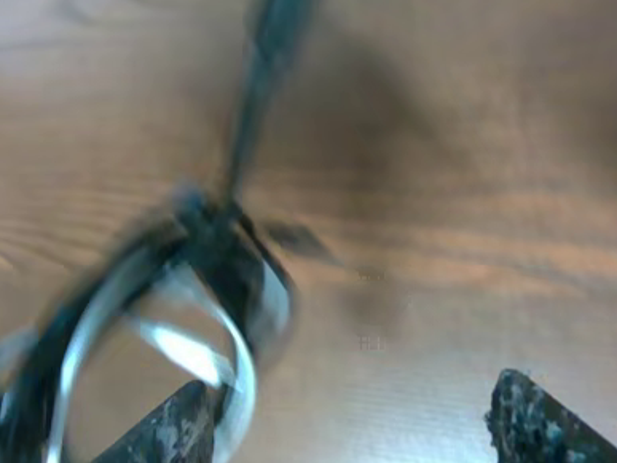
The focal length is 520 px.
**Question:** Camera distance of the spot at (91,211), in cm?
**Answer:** Roughly 42.6 centimeters

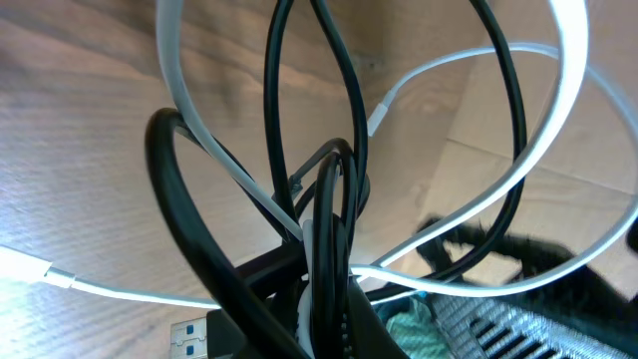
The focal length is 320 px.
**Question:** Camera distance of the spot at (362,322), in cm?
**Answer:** Roughly 6.6 centimeters

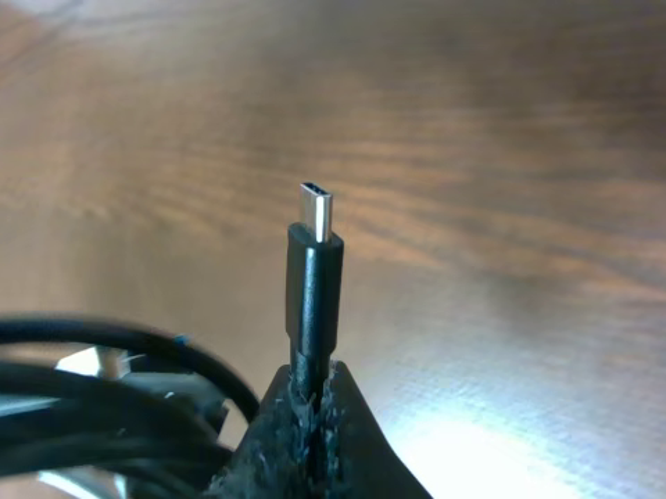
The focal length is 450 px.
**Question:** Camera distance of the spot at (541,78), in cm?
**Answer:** Roughly 23.3 centimeters

